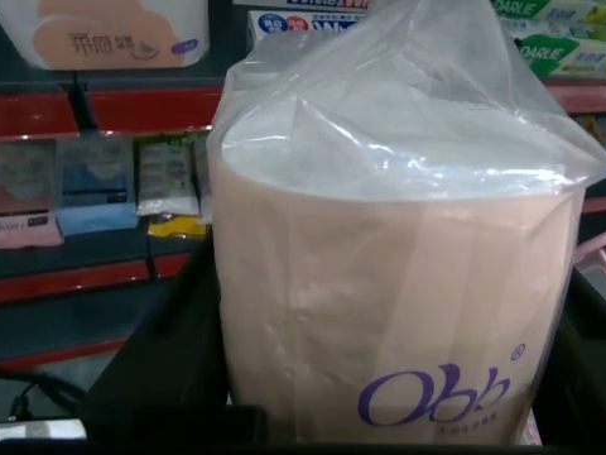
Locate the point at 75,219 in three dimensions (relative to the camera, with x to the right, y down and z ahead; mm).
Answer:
(-376, -13, 715)

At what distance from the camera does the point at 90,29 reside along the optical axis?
13.29 inches

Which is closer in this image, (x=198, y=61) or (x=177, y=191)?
(x=198, y=61)

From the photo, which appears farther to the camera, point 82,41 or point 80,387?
point 80,387

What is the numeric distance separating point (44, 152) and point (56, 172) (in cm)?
4.4

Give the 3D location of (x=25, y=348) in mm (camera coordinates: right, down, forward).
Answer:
(-651, 285, 1026)

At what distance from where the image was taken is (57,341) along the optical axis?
1043 mm

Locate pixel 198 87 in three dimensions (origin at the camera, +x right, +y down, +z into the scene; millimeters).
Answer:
(-95, -127, 386)

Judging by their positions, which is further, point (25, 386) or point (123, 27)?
point (25, 386)

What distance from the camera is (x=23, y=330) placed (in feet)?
3.396

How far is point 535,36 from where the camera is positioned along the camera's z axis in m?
0.432

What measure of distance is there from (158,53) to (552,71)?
43.9cm

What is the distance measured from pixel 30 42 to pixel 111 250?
453 mm

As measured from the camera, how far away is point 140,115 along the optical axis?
38.9cm

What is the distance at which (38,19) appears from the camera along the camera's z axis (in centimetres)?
32.4

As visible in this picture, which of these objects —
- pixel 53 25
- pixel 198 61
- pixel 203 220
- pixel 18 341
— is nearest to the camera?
pixel 53 25

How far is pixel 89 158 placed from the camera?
749 millimetres

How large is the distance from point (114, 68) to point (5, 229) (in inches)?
18.00

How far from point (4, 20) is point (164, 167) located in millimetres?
455

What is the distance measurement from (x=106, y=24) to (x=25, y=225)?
1.596 feet

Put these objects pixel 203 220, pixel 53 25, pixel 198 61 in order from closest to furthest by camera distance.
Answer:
pixel 53 25, pixel 198 61, pixel 203 220

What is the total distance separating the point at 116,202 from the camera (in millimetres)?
727

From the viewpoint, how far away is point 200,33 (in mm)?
372
